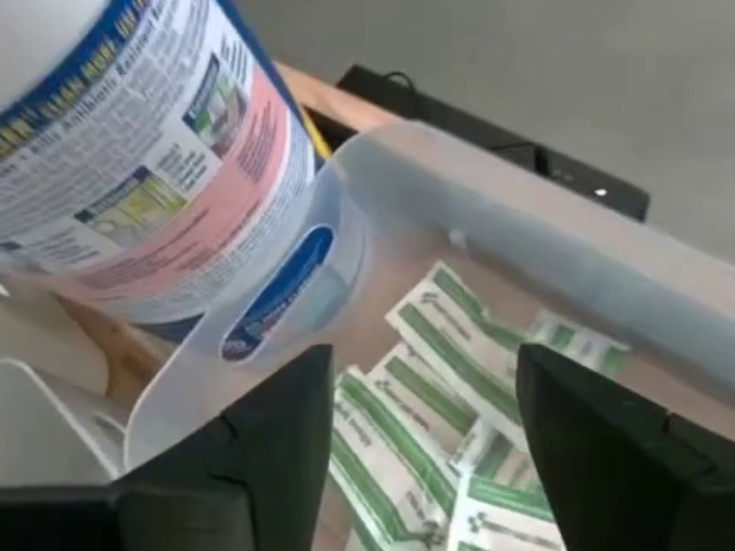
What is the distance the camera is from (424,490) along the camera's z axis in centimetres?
18.0

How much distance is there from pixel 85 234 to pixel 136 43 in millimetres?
48

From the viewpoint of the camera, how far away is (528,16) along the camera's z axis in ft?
4.259

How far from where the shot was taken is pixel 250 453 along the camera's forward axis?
0.211ft

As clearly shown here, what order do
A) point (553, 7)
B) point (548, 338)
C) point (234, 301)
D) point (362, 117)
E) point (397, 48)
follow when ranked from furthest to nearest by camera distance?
point (397, 48) > point (553, 7) > point (362, 117) > point (548, 338) > point (234, 301)

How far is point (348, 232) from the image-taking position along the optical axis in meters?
0.207

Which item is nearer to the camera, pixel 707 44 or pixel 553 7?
pixel 707 44

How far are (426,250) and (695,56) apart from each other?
1.201 meters

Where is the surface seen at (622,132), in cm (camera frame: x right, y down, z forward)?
(52.5, -29.4, 110.7)

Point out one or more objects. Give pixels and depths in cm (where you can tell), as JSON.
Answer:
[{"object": "canister", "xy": [85, 136], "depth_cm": 11.6}, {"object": "clear tray", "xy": [642, 311]}]

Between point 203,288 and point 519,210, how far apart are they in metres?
0.100

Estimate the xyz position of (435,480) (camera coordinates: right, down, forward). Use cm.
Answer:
(2.2, 6.7, 18.0)

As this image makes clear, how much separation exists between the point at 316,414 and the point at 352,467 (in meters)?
0.121

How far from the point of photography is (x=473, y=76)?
1.283 m

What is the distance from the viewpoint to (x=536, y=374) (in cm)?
9.3

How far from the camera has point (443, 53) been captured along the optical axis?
1340 millimetres

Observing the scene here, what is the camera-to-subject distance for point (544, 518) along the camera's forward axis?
16.3 centimetres

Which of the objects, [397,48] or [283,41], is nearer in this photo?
[397,48]
